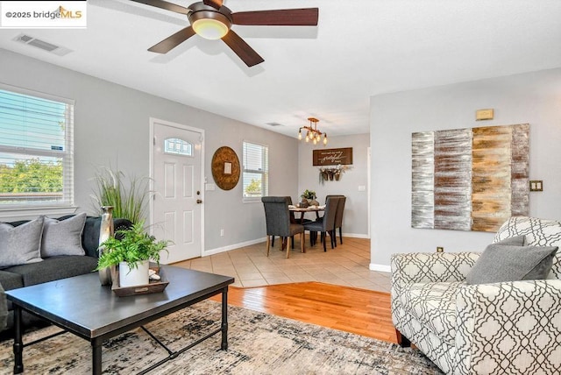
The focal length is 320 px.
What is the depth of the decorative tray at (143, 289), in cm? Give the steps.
Opposite edges: (115, 295), (161, 277)
Actual size: about 27.1 cm
Size in pixels = sqrt((161 - 115)^2 + (295 - 277)^2) = 49 px
Distance = focal length * actual size / size in pixels = 320 * 27.1 / 49 = 177.0 cm
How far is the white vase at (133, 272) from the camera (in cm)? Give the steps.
Opposite edges: (118, 274), (149, 274)
Actual size: about 16.8 cm
Size in pixels = 149 - 118 = 31 px
Distance = focal length * actual size / size in pixels = 320 * 16.8 / 31 = 173.4 cm
